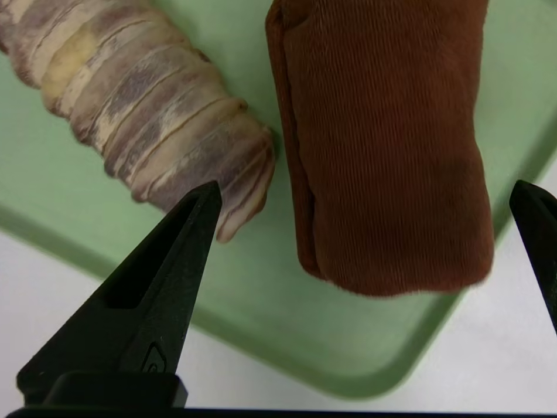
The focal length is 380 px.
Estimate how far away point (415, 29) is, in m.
0.122
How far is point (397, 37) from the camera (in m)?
0.122
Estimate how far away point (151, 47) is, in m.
0.149
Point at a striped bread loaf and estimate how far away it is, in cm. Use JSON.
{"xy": [130, 95], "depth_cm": 14.7}
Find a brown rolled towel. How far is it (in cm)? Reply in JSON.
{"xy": [386, 142], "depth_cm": 12.6}
